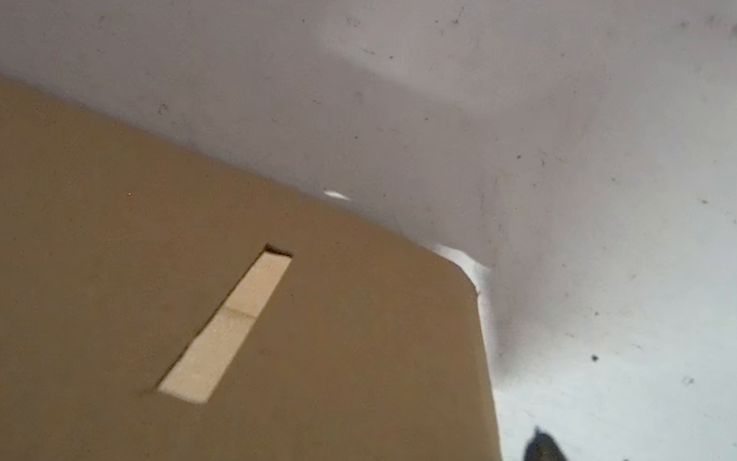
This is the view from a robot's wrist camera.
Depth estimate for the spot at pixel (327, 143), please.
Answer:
around 18.5 cm
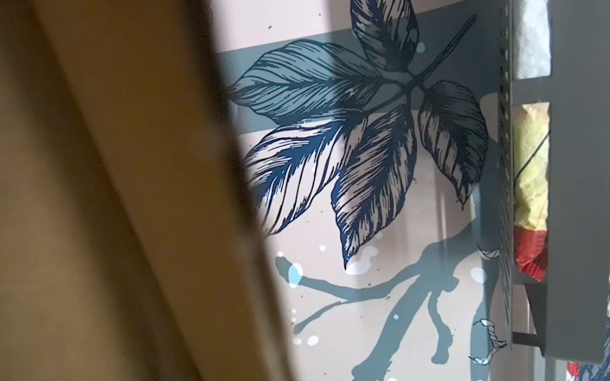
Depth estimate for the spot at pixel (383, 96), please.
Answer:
around 43.1 cm
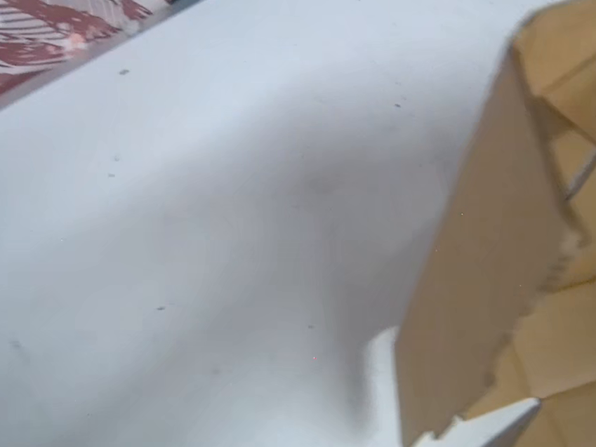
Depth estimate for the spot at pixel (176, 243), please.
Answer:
around 26.7 cm
